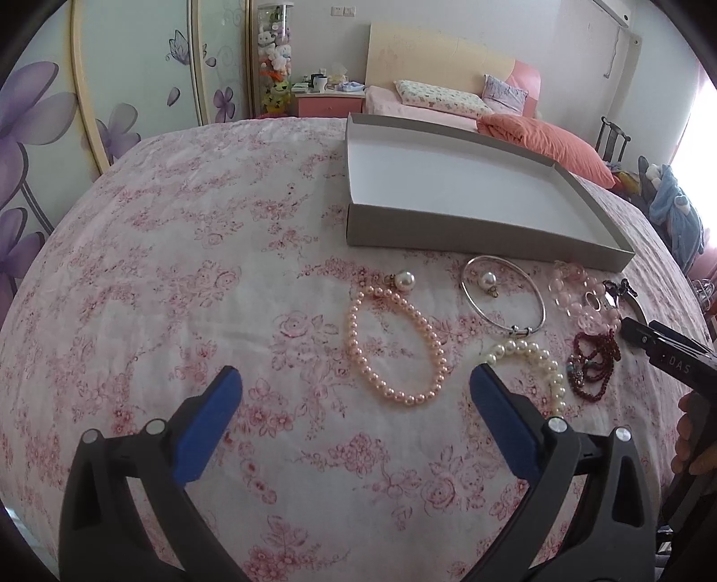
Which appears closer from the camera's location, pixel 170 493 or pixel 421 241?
pixel 170 493

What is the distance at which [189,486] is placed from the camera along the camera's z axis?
0.087 metres

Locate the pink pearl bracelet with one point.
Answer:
(394, 344)

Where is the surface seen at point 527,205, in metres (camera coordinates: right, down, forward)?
(0.191, -0.097, 0.256)

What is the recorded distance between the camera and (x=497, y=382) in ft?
0.294

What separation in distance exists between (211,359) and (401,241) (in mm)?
138

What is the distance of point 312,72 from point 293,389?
2233 millimetres

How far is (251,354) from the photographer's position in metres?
0.134

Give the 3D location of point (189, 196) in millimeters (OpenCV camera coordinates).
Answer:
(-159, -91, 214)

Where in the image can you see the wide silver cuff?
(637, 309)

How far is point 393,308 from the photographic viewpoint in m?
0.160

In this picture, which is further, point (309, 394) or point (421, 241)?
point (421, 241)

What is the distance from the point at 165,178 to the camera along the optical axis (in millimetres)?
237

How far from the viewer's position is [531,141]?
0.889 metres

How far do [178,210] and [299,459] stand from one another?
8.72 inches

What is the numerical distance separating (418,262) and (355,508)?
6.04 inches

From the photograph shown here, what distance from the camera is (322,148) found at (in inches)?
11.09

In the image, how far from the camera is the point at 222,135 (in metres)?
0.309

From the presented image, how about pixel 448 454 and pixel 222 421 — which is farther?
pixel 448 454
